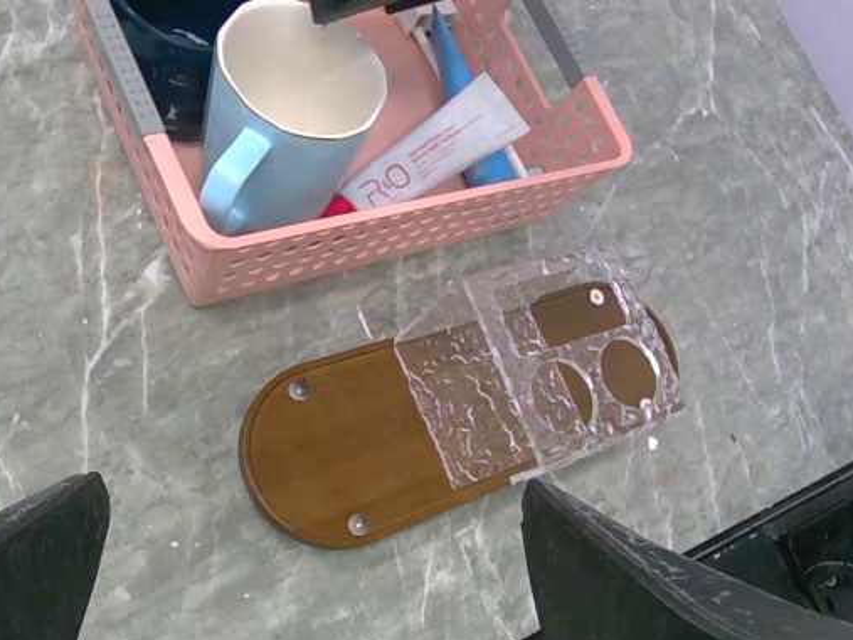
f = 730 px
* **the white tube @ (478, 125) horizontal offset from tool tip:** Right 9 centimeters
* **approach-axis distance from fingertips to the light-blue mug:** 26 centimeters
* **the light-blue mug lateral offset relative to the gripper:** Left 2 centimeters
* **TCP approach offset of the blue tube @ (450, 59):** 41 centimeters
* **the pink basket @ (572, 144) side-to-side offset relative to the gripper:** Right 15 centimeters
